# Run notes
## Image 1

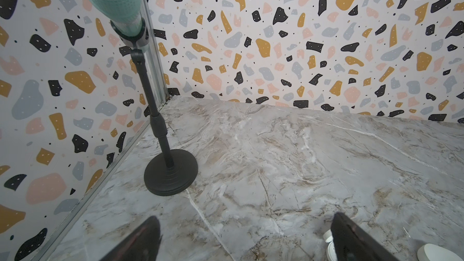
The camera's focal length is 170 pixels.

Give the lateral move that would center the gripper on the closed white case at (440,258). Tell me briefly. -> Just about 12.6 in to the right.
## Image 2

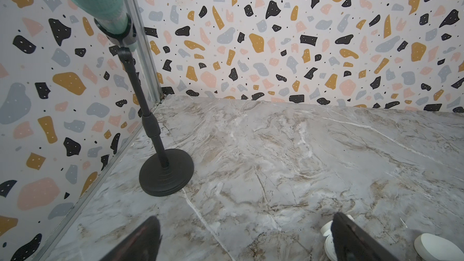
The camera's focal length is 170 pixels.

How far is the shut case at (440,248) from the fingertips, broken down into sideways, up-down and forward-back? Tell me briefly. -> About 12.6 in to the right, 7.9 in down and 4.0 in forward.
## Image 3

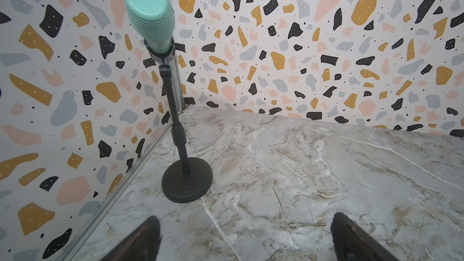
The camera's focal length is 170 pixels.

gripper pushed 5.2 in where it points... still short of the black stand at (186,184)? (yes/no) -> Yes
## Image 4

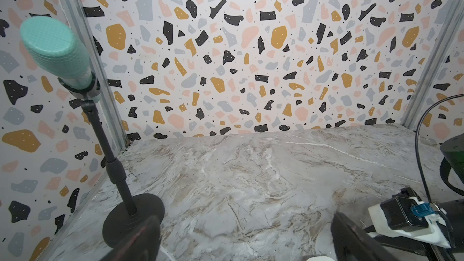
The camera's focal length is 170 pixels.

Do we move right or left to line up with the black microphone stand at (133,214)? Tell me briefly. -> Left, as far as I can tell.
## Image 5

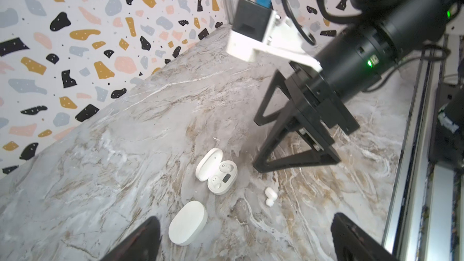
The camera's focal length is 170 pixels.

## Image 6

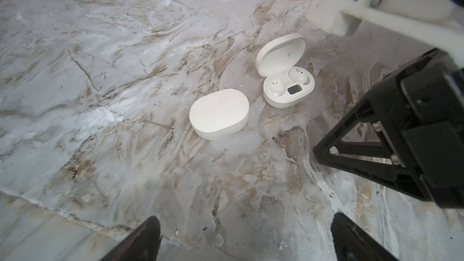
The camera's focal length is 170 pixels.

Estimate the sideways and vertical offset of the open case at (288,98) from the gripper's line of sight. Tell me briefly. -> The move is 1.9 in to the right and 1.2 in up.
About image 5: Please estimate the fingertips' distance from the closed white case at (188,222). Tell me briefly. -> It measures 7.9 in.
